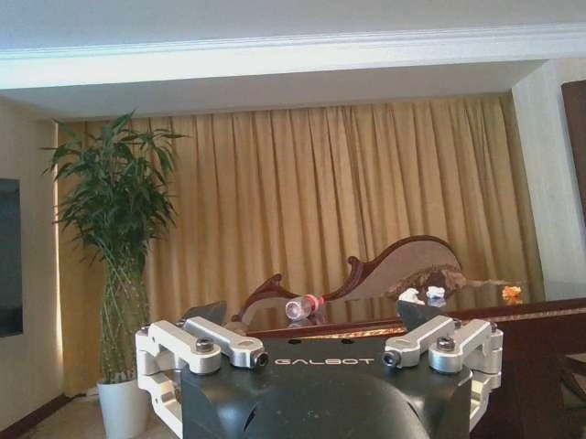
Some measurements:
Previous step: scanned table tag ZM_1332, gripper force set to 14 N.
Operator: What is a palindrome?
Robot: A palindrome is a word or phrase that reads the same forwards and backwards.
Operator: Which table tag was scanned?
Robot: The scanned table tag was ZM_1332.
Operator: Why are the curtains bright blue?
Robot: They aren't; they're tan.
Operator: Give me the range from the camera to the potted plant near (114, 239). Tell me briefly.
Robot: Roughly 2.3 m from the viewpoint.
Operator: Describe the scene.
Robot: A robot gripper faces a dark wooden table with a clear plastic container and some crumpled scraps on it. Behind it are a curved wooden-framed seat and long tan curtains. A tall leafy plant in a white pot stands on the left.
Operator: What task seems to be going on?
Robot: The robot seems to be clearing litter from a tabletop.
